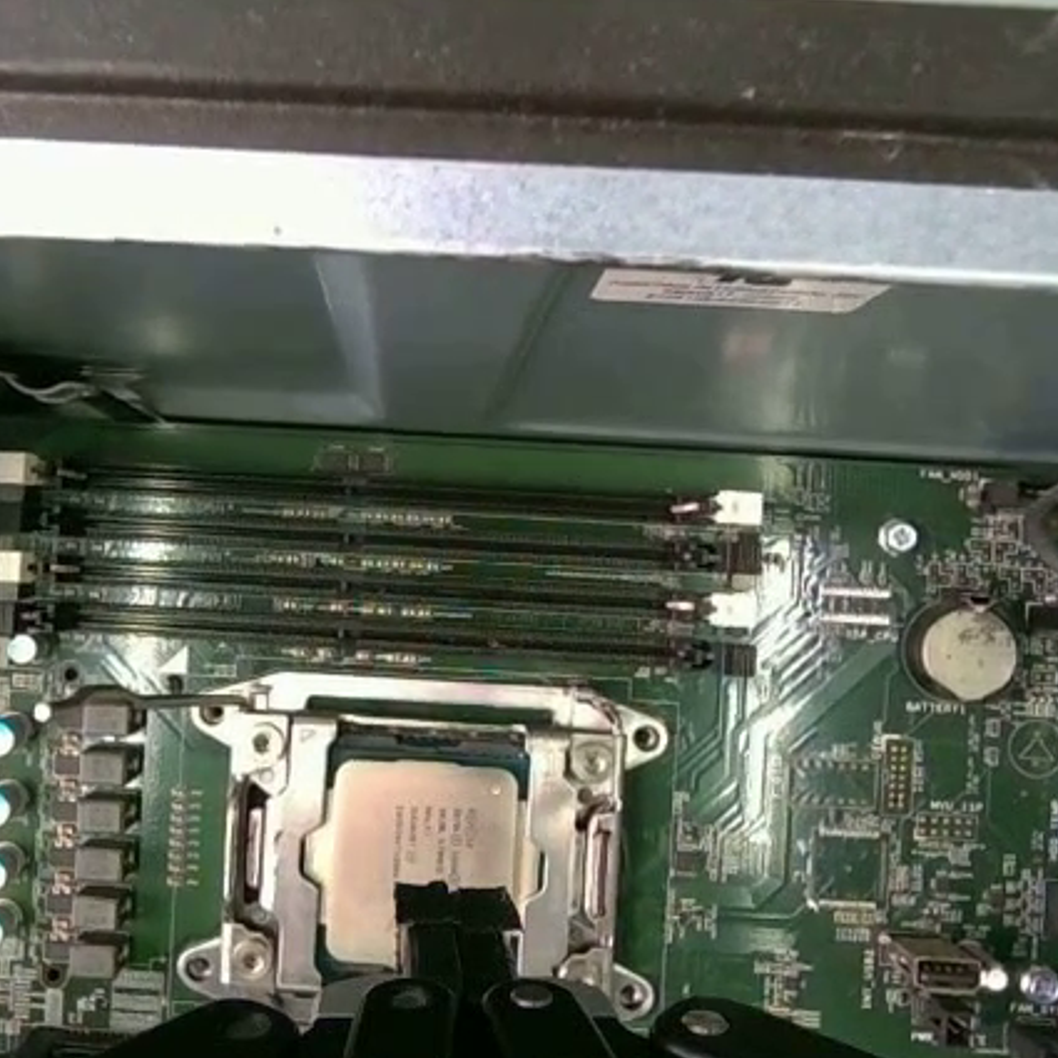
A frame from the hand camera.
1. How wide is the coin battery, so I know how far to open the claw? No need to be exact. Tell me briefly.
2 cm wide.
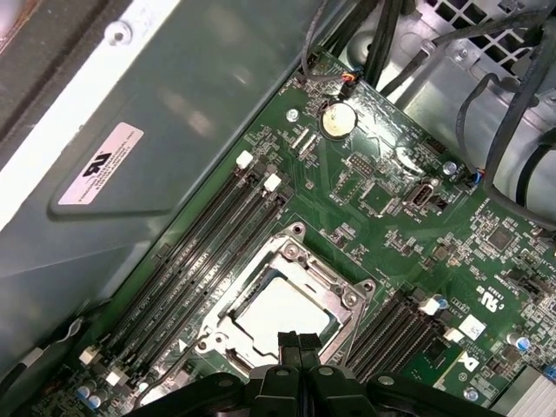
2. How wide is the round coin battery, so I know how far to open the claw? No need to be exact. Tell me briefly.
2 cm wide.
